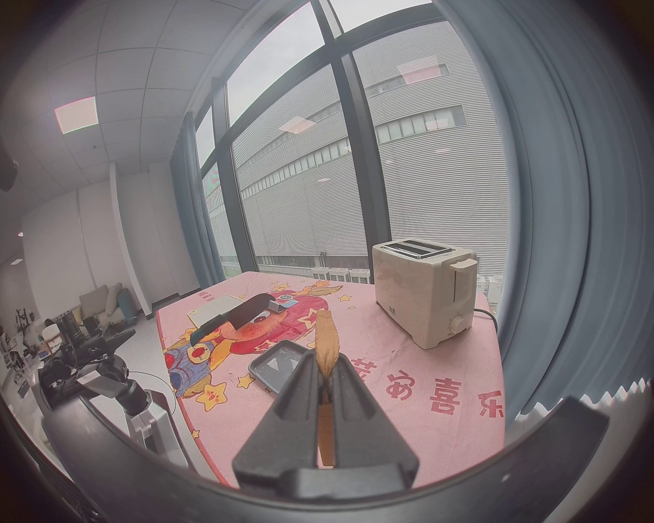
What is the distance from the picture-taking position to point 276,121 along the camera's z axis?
1072 mm

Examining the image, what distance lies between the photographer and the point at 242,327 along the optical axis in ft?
1.475

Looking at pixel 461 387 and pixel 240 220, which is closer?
pixel 461 387

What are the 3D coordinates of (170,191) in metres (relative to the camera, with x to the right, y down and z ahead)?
(-3.170, -1.407, 2.694)

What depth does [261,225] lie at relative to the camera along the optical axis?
5.181 ft

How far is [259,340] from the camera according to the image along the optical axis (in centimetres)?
38.6

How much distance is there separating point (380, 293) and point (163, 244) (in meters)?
4.122

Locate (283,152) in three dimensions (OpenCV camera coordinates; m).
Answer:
(-0.312, -0.788, 1.130)

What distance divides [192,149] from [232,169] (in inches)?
39.08

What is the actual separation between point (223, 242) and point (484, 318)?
2.571 metres

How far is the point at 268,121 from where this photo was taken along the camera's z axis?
111.0 centimetres

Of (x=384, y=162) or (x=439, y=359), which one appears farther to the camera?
(x=384, y=162)

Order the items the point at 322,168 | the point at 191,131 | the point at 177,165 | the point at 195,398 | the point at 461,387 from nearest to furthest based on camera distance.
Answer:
the point at 461,387
the point at 195,398
the point at 322,168
the point at 191,131
the point at 177,165

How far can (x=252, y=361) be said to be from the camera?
303mm

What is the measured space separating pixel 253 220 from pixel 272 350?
154.6 centimetres

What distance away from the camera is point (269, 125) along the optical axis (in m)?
1.117

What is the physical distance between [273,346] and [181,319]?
484mm

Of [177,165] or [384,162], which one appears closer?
[384,162]

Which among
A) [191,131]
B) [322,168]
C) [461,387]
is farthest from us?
[191,131]

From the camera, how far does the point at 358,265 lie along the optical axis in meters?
1.081

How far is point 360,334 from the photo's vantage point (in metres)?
0.355

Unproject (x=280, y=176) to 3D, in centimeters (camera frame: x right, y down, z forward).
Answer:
(-34.8, -63.5, 122.7)

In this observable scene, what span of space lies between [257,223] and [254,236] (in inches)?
6.53
